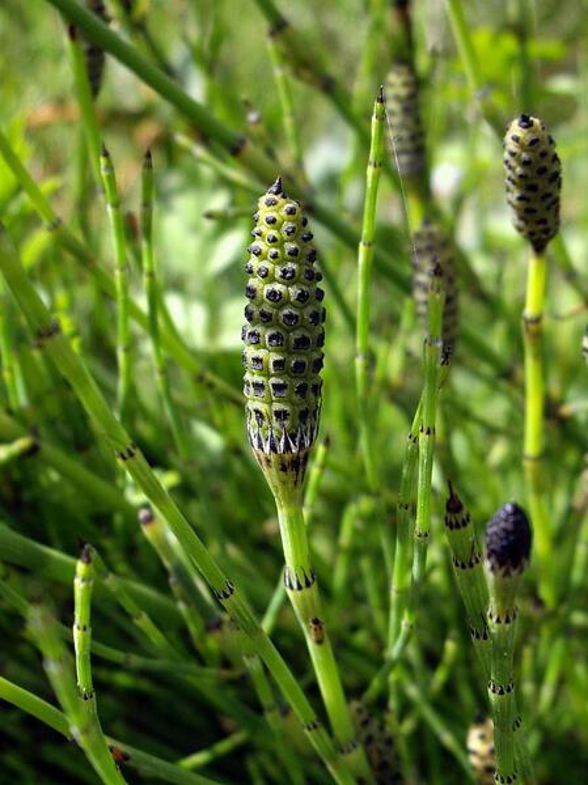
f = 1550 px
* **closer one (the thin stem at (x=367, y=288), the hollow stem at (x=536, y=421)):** the thin stem
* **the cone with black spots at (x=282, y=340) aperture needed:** 0.7 cm
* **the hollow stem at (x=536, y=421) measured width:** 0.2 cm
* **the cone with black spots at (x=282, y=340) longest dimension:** 2.7 cm
